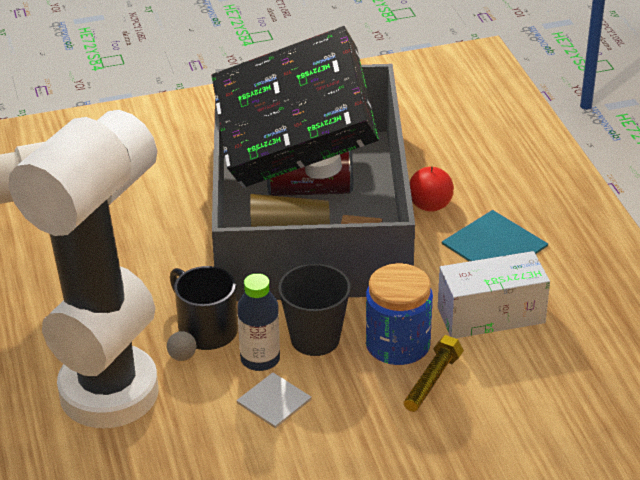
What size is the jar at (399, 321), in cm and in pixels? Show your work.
True span ~ 12.6 cm
Opposite edges: (399, 264), (399, 364)
Apparent span = 364 - 264 = 100 px
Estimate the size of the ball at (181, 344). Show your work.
True span ~ 3.6 cm
Opposite edges: (181, 331), (181, 360)
Apparent span = 360 - 331 = 29 px
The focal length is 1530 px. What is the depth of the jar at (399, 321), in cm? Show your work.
Distance = focal length * true span / apparent span = 1530 * 12.6 / 100 = 192.8 cm
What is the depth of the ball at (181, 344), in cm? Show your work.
Distance = focal length * true span / apparent span = 1530 * 3.6 / 29 = 189.9 cm
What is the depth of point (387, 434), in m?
1.83
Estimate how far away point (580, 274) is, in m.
2.06
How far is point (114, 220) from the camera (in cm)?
215.8
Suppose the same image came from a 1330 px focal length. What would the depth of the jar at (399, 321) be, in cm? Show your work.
Distance = focal length * true span / apparent span = 1330 * 12.6 / 100 = 167.6 cm
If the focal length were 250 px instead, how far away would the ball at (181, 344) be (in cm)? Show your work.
Distance = focal length * true span / apparent span = 250 * 3.6 / 29 = 31.0 cm
